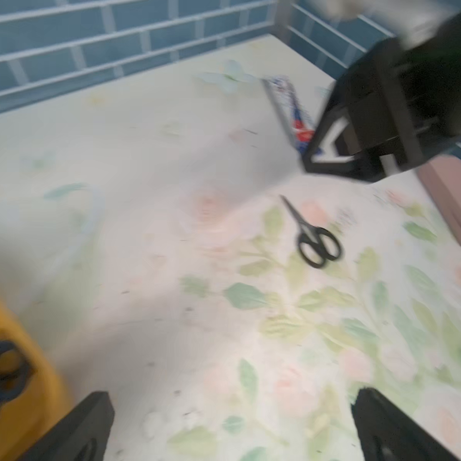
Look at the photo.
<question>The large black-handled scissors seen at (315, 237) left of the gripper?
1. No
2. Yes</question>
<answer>1</answer>
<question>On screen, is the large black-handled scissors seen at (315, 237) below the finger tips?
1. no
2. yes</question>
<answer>1</answer>
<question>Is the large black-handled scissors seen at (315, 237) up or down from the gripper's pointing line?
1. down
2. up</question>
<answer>1</answer>
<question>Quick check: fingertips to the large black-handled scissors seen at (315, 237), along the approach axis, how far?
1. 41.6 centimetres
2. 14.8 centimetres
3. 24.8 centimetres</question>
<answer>3</answer>
